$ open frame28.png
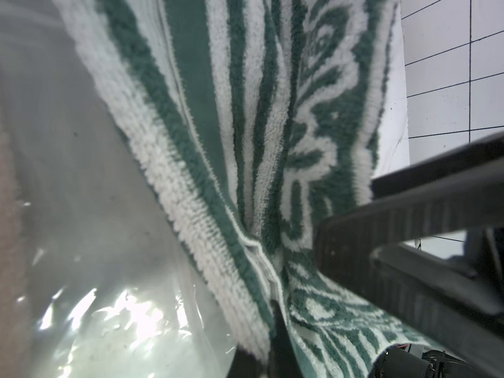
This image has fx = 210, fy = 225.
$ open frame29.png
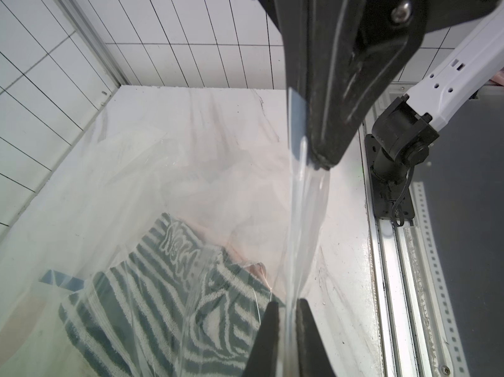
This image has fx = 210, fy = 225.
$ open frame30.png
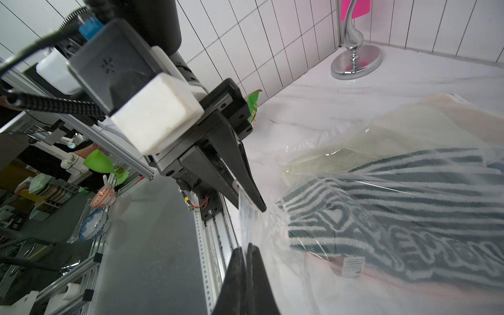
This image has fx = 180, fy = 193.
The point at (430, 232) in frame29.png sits 34 cm from the camera.
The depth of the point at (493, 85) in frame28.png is 36 cm.
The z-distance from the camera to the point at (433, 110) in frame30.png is 42 cm.
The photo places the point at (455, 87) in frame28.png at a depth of 40 cm.
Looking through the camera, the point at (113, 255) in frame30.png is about 60 cm away.
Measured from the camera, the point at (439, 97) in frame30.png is 43 cm away.
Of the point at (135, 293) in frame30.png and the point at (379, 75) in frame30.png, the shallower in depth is the point at (135, 293) in frame30.png.
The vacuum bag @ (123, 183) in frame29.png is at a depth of 49 cm.
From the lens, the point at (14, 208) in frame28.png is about 8 cm away.
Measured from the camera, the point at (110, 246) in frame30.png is 64 cm away.
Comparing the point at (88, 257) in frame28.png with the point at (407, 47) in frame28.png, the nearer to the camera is the point at (88, 257) in frame28.png.
